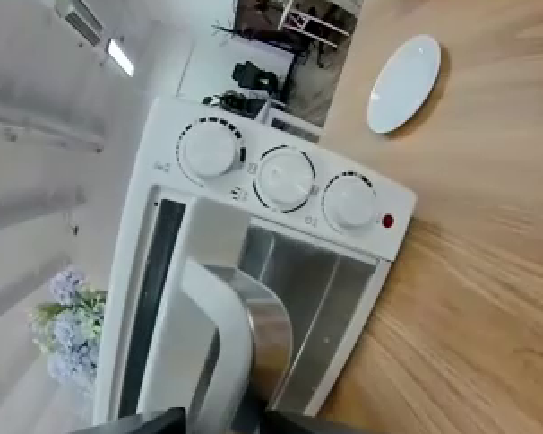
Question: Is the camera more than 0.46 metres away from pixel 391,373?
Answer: no

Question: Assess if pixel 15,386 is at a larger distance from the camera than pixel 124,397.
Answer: yes

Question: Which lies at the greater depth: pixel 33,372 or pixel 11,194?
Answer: Pixel 33,372 is the farther one.

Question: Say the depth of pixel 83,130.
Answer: 4.26 metres.

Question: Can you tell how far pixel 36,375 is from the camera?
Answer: It's roughly 3.74 metres from the lens.

